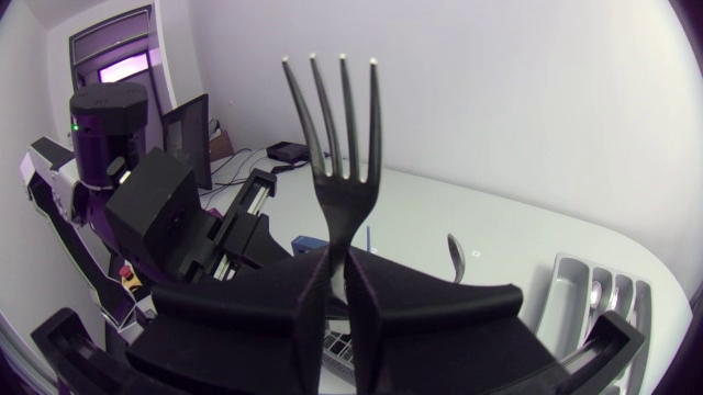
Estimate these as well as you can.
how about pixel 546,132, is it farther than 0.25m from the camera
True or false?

true

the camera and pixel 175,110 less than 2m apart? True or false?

true

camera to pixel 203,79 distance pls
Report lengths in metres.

The depth is 2.191m.

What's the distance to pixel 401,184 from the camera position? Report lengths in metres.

Roughly 0.807m from the viewpoint.

